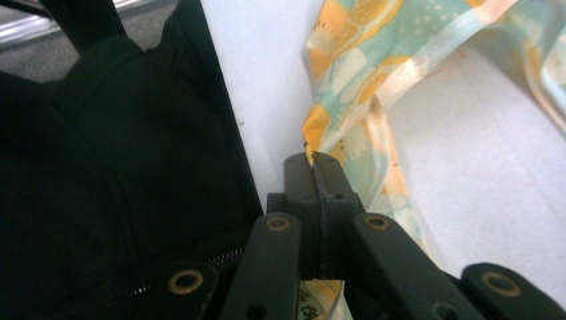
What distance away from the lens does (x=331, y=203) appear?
0.258 ft

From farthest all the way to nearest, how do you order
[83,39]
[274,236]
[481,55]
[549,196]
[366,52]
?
1. [83,39]
2. [481,55]
3. [549,196]
4. [366,52]
5. [274,236]

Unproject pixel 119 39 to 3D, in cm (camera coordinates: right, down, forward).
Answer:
(-10.2, -7.5, 18.0)

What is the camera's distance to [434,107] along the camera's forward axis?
132mm

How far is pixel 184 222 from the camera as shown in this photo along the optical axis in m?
0.162

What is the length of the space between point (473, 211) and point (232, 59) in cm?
13.1

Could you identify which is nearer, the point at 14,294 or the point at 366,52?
the point at 366,52

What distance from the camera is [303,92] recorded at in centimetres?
14.2

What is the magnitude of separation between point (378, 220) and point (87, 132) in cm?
17.6

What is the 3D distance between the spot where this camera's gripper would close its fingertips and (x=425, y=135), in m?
0.059

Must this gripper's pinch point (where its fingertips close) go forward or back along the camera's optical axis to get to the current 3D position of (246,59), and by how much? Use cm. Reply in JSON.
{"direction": "forward", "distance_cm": 3.8}

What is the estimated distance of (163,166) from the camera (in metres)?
0.171

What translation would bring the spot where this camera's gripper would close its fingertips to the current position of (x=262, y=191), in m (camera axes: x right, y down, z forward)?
(-0.018, 0.007, 0.014)

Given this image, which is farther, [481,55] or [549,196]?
[481,55]

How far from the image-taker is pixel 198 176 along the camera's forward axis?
17.0 centimetres

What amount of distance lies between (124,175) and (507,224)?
0.625 feet

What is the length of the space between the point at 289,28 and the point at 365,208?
0.356ft

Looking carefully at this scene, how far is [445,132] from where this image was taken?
12.8 cm

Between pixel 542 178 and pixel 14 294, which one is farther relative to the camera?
pixel 14 294

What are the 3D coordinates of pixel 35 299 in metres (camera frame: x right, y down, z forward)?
(-0.127, 0.072, 0.148)

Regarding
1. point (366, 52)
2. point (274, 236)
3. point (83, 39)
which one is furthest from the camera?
point (83, 39)

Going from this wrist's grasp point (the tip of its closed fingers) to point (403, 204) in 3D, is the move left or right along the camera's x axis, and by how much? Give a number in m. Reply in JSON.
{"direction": "right", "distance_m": 0.033}

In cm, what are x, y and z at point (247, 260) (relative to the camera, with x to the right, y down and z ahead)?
(-0.7, 2.1, 5.9)

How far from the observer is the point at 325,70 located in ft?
0.425

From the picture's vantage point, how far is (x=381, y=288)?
0.056 meters

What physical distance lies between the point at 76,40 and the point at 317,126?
1.366ft
